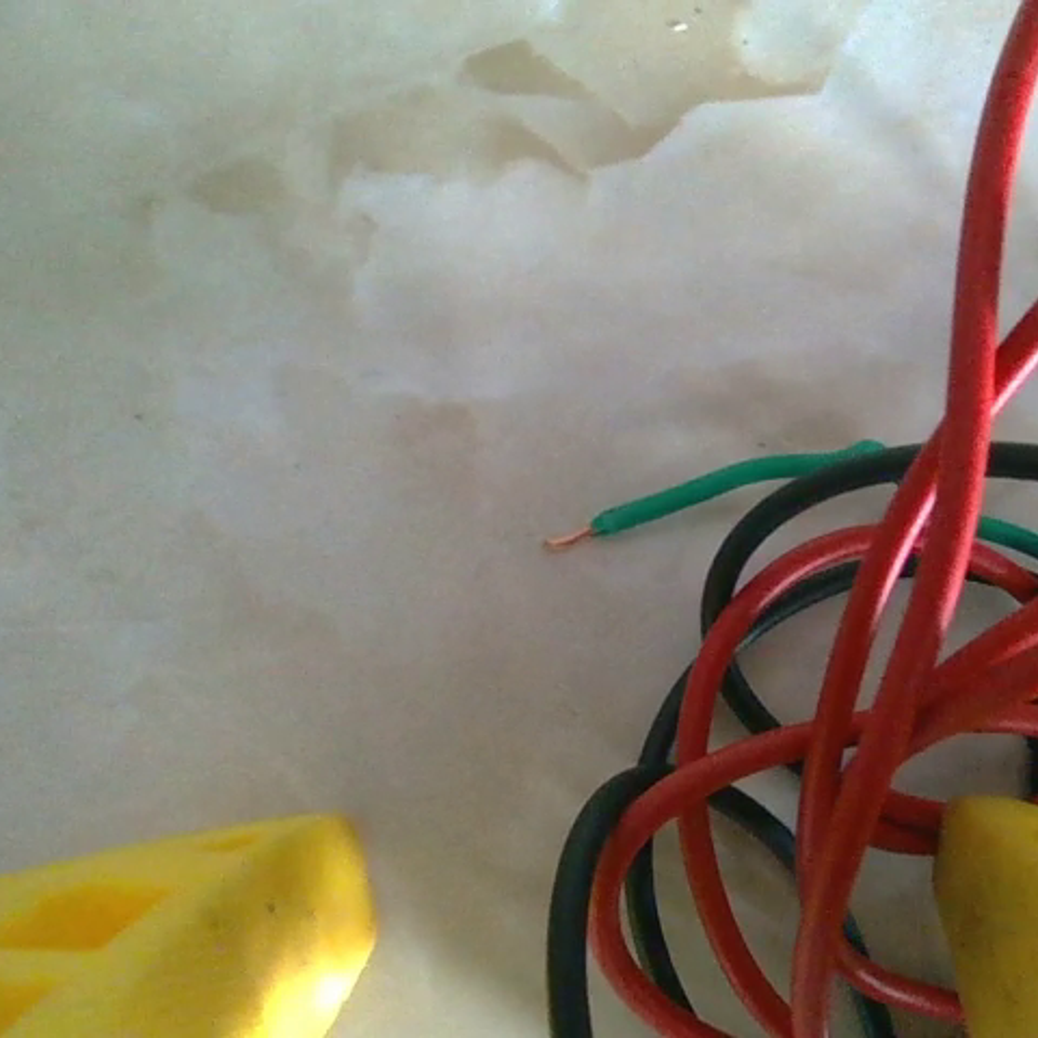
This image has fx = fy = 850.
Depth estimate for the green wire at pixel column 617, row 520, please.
100 millimeters.
